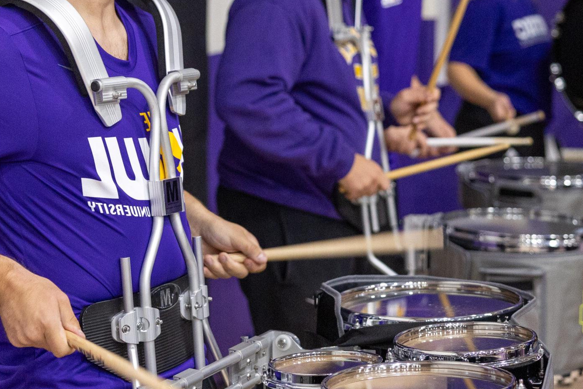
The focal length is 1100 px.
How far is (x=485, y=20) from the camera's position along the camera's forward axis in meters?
4.14

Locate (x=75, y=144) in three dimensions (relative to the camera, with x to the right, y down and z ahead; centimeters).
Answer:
(-28, -7, 143)

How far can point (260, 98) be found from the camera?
2308 millimetres

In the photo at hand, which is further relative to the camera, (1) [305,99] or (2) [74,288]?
(1) [305,99]

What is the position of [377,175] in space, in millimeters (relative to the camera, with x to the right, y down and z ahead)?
(188, -43, 2426)

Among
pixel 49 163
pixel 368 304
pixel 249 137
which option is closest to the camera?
pixel 49 163

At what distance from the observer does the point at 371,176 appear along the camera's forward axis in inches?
95.3

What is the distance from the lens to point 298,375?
4.73 feet

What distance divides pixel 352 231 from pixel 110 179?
3.88 ft

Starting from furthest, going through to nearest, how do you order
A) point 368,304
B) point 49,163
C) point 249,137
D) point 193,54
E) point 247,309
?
point 247,309 > point 193,54 > point 249,137 > point 368,304 > point 49,163

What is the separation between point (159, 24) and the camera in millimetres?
1635

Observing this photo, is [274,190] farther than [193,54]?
No

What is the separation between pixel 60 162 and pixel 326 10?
1193mm

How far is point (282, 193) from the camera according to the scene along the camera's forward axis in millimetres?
2501

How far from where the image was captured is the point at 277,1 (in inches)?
91.9

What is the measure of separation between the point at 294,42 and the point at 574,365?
921 mm

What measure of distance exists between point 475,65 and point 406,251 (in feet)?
5.72

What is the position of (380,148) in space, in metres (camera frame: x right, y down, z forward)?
(0.22, -0.11, 2.66)

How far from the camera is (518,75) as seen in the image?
4.18 meters

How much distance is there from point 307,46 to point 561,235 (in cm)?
71

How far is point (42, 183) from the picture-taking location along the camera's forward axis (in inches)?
56.3

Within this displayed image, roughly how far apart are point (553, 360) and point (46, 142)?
1319mm

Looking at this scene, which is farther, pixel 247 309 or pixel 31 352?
pixel 247 309
